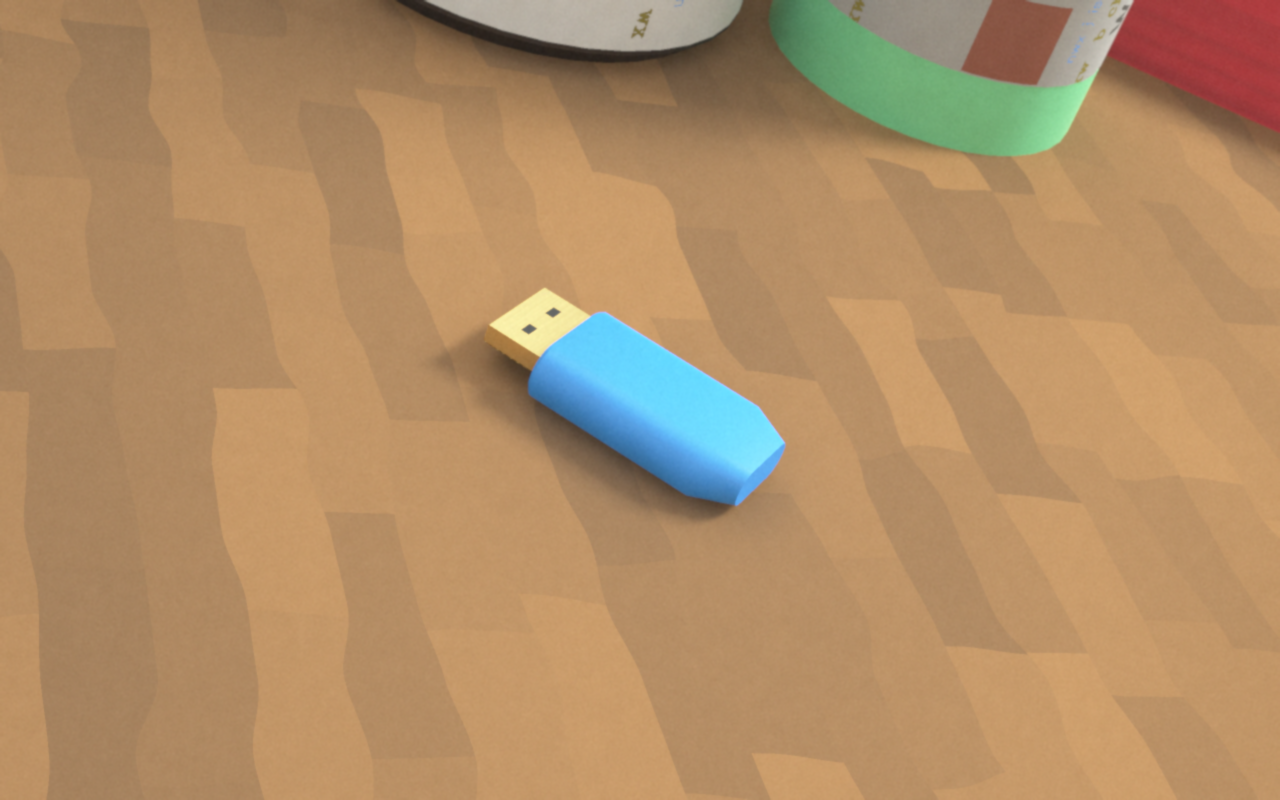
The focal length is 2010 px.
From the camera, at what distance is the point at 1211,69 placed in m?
0.417

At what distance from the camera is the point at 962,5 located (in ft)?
1.147

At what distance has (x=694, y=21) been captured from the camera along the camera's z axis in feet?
1.155

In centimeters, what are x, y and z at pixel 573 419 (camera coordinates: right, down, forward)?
(-0.9, 0.3, 26.6)

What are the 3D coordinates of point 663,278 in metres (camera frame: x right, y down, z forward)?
(0.004, -0.018, 0.303)

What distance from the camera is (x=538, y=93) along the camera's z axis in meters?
0.336

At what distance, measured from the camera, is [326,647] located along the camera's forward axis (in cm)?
22.3

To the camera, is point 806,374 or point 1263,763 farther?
point 806,374

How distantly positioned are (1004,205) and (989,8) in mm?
34

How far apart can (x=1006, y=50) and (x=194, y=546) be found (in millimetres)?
187

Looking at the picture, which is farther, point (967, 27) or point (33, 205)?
point (967, 27)

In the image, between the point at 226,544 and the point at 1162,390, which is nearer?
the point at 226,544

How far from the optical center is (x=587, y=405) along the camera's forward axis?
26.3cm

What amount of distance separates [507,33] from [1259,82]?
0.550ft

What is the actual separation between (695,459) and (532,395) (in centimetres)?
2.5

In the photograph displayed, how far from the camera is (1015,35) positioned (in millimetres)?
353

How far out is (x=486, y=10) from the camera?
0.337 meters
